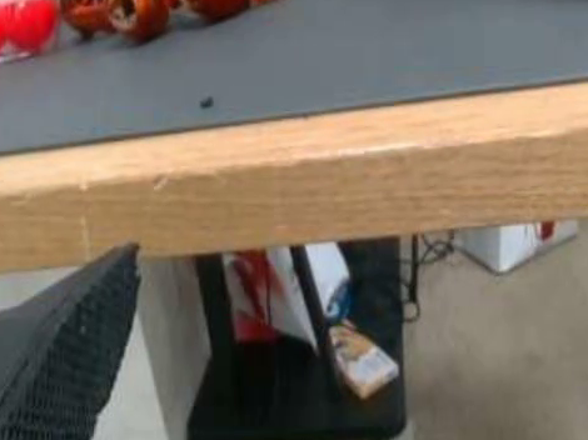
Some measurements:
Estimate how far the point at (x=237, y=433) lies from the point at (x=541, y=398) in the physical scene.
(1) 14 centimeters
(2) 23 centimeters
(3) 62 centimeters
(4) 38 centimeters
(3)

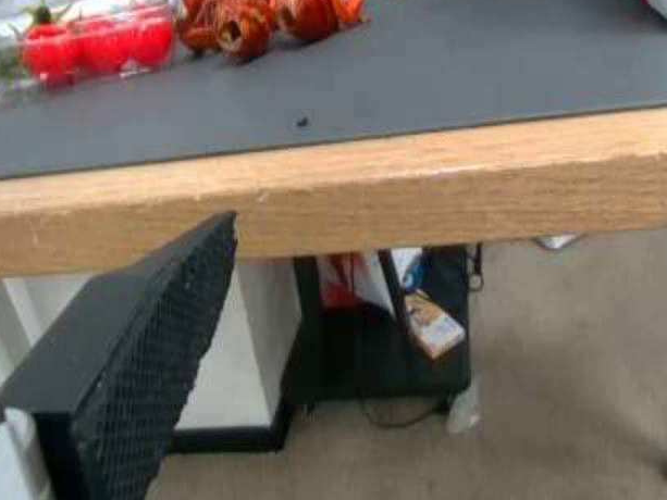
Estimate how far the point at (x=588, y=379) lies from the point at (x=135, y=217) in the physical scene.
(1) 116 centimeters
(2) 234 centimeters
(1)

